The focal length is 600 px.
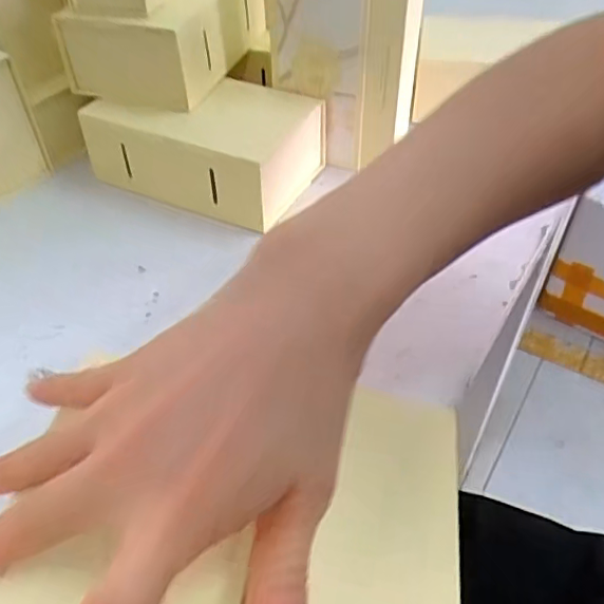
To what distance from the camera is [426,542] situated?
0.797ft

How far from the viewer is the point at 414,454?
264 millimetres

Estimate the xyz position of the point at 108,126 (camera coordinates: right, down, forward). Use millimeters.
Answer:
(-146, -132, 452)

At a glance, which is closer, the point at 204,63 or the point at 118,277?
the point at 118,277

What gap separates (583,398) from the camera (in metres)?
1.25

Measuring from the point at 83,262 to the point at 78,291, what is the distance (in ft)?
0.10

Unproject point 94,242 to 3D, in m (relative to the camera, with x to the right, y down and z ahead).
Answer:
(-0.146, -0.042, 0.424)

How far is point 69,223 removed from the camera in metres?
0.44

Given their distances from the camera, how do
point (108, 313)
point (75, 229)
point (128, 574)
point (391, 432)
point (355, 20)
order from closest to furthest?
point (128, 574)
point (391, 432)
point (108, 313)
point (75, 229)
point (355, 20)

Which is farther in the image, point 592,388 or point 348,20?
point 592,388

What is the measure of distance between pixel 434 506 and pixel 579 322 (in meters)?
1.22

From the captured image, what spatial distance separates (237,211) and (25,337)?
0.17 m

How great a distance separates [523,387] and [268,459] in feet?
3.88

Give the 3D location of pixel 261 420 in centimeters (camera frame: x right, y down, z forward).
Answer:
(-1.3, 3.7, 18.7)

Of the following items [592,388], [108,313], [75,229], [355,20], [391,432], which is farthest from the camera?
[592,388]

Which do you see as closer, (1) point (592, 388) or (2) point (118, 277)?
(2) point (118, 277)

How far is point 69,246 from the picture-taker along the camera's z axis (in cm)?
42.4

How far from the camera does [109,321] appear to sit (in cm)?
38.3

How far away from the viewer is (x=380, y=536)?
0.804ft

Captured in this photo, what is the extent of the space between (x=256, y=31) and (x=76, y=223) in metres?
0.23

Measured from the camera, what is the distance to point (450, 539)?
243mm

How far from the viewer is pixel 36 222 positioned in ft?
1.45

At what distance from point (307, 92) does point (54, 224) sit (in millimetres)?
219
